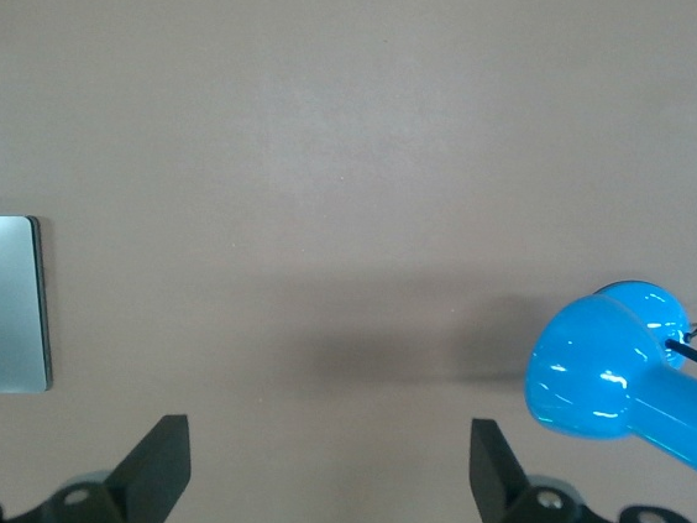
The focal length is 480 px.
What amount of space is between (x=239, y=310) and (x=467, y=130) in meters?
0.337

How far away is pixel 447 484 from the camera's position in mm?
596

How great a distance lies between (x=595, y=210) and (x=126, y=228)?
544 mm

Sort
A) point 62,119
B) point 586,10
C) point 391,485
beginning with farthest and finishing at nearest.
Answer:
1. point 391,485
2. point 62,119
3. point 586,10

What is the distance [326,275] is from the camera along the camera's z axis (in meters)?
0.562

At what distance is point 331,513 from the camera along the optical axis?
1.990 ft

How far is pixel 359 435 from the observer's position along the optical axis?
0.590 meters

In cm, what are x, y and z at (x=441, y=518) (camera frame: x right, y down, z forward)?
(11.8, 32.6, 60.3)

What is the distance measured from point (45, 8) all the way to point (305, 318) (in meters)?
0.449

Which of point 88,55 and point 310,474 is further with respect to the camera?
point 310,474

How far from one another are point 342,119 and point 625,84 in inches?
12.64

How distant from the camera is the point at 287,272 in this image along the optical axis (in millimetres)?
563

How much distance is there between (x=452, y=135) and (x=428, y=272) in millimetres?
159

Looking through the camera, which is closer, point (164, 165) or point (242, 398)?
point (164, 165)

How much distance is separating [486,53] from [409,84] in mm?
91

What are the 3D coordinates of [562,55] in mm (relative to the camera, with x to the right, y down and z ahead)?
(239, -230, 517)

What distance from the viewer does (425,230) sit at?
21.70 inches

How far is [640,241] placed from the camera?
0.544 m

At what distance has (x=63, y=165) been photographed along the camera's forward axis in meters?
0.555

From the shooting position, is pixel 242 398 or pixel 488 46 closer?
pixel 488 46

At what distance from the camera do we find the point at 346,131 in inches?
21.17

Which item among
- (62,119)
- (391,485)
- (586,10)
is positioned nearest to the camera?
(586,10)

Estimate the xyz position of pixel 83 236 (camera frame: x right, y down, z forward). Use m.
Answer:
(-0.309, -0.029, 0.566)
